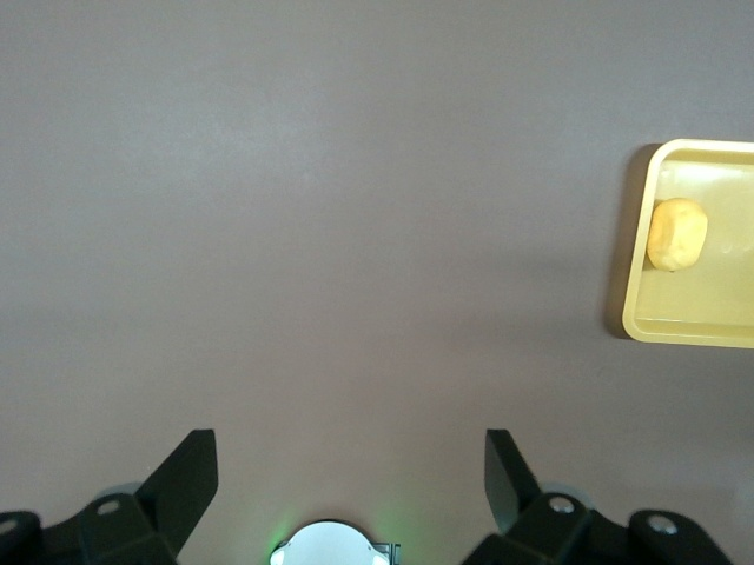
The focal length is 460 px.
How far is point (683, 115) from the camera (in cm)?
57.6
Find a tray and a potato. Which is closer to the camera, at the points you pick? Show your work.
Tray: pixel (695, 324), depth ~ 62.9 cm
Potato: pixel (678, 233), depth ~ 56.4 cm
Compare the depths: 56.4 < 62.9
Answer: potato
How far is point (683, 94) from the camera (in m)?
0.570
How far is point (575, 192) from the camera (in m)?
0.600
